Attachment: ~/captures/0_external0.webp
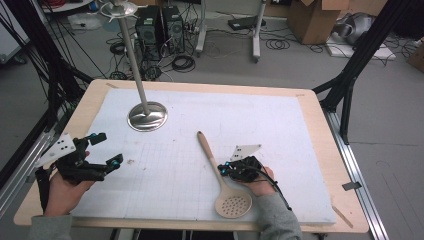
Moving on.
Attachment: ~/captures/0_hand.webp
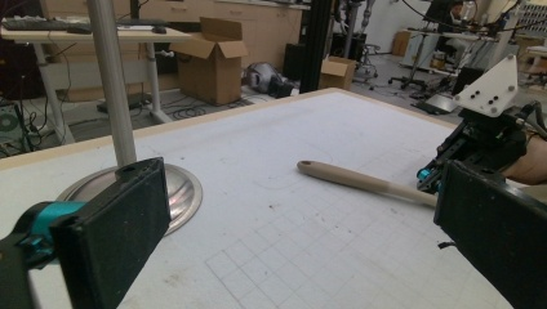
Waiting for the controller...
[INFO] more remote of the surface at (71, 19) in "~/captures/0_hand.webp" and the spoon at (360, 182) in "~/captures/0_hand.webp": The surface at (71, 19) in "~/captures/0_hand.webp"
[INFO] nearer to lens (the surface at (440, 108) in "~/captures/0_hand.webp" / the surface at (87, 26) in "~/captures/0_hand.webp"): The surface at (87, 26) in "~/captures/0_hand.webp"
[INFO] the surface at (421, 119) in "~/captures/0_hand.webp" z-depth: 66 cm
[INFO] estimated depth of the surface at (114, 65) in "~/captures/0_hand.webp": 23 cm
